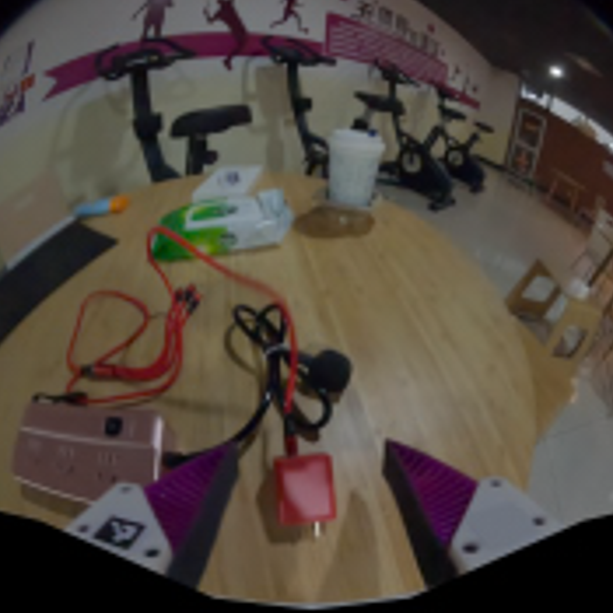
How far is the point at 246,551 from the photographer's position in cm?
15.6

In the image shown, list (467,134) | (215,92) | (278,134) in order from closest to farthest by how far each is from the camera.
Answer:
(215,92)
(278,134)
(467,134)

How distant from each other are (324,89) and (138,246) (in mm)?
2599

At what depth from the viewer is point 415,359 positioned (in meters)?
0.296

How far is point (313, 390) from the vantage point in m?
0.238

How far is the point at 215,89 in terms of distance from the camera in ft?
5.356

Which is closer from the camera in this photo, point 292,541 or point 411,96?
point 292,541

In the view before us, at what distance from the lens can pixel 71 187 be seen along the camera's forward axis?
4.317 feet

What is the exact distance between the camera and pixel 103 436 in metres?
0.178

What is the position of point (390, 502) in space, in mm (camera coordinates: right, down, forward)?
(63, 145, 188)

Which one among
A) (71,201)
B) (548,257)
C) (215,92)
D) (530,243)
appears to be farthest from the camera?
(530,243)

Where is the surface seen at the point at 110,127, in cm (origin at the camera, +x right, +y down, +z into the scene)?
(-117.1, -110.5, 129.1)

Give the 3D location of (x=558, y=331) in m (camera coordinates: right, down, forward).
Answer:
(1.189, 0.085, 1.071)

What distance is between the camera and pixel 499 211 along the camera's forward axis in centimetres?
313.0

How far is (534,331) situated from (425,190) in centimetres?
196.2

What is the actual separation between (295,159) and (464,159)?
2.488m

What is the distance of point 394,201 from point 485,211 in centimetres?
124.2

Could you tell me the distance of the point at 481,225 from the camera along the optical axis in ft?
8.748

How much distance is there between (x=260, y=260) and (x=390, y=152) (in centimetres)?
363.1

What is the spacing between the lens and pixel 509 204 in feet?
11.484

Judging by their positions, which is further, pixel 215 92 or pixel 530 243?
pixel 530 243

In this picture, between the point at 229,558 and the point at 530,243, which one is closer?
the point at 229,558

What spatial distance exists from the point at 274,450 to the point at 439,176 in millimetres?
3035
